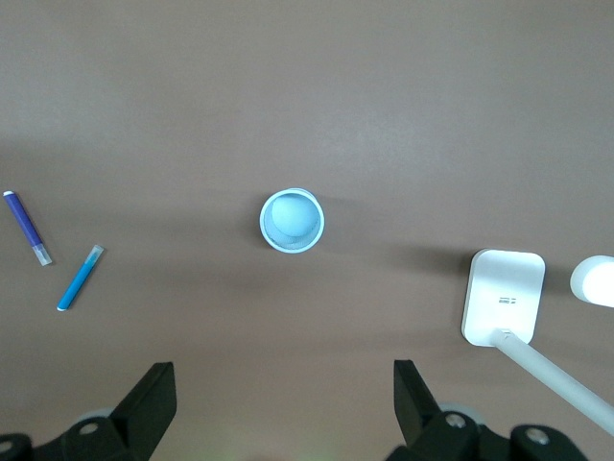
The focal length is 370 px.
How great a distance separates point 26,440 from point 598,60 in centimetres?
78.0

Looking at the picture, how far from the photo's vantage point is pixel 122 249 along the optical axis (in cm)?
62.4

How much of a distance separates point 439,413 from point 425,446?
0.89 inches

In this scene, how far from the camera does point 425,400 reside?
0.381 feet

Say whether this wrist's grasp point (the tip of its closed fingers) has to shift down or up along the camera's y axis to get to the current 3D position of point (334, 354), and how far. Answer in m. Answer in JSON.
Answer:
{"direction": "down", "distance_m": 0.156}

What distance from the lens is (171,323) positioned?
2.114 feet

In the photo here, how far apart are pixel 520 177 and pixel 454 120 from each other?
0.145 meters

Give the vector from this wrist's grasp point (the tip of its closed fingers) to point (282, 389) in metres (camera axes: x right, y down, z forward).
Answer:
(-0.037, 0.222, 0.499)

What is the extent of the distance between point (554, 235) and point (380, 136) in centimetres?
33.9

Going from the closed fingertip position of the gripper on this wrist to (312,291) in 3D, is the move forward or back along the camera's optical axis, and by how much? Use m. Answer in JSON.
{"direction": "forward", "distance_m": 0.471}

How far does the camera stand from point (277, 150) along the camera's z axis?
598 millimetres

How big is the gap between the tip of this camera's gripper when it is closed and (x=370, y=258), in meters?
0.476

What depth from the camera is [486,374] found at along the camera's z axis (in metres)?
0.656

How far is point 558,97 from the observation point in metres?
0.584

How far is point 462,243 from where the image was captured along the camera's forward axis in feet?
2.035

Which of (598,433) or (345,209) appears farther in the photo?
(598,433)

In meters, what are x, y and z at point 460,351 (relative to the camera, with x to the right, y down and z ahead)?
(0.265, 0.209, 0.650)

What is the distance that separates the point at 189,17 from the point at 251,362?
573mm

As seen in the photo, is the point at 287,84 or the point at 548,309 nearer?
the point at 287,84

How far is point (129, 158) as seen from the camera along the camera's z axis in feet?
1.971

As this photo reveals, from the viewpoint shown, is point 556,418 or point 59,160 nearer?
point 59,160

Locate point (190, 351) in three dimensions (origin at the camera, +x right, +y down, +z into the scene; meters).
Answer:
(-0.209, 0.210, 0.652)

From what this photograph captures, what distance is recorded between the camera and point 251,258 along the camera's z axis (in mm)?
626

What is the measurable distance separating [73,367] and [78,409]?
0.272ft

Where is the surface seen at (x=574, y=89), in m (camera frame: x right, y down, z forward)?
(0.419, -0.225, 0.582)
